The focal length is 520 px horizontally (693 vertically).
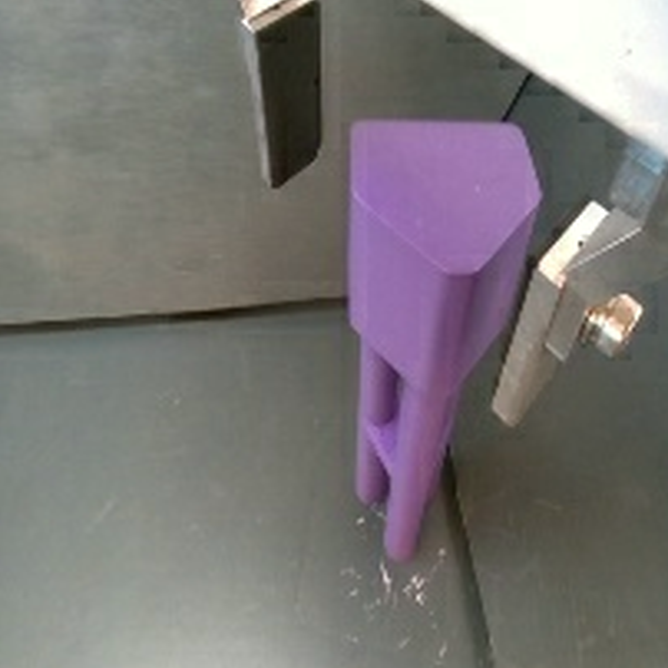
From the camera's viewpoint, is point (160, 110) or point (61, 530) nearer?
point (61, 530)

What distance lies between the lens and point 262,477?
0.266 m

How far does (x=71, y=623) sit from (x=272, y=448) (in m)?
0.109

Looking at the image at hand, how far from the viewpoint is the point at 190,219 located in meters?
0.306

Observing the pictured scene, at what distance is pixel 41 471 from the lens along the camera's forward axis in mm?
269

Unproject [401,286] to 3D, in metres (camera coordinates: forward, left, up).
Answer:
(0.141, -0.019, 0.010)

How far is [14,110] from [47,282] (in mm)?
72

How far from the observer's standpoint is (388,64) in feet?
0.990

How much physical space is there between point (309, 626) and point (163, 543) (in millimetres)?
77

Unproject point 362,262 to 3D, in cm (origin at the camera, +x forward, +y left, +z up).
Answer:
(15.1, -0.8, 1.5)

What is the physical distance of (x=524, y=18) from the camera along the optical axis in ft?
0.239

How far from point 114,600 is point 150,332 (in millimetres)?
121

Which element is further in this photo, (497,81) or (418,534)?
(497,81)

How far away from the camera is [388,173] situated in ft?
0.473

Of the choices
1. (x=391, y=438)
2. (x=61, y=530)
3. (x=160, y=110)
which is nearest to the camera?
(x=391, y=438)

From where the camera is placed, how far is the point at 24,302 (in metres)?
0.307

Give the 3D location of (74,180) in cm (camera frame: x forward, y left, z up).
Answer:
(30.0, 14.6, 6.5)

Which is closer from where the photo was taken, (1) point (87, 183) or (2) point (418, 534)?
(2) point (418, 534)

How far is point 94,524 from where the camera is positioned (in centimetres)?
25.4

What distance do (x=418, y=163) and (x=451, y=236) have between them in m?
0.023

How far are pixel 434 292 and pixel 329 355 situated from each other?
0.176m

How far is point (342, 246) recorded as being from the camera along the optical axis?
1.031ft

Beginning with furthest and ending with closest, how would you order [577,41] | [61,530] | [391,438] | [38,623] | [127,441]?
[127,441] → [61,530] → [38,623] → [391,438] → [577,41]
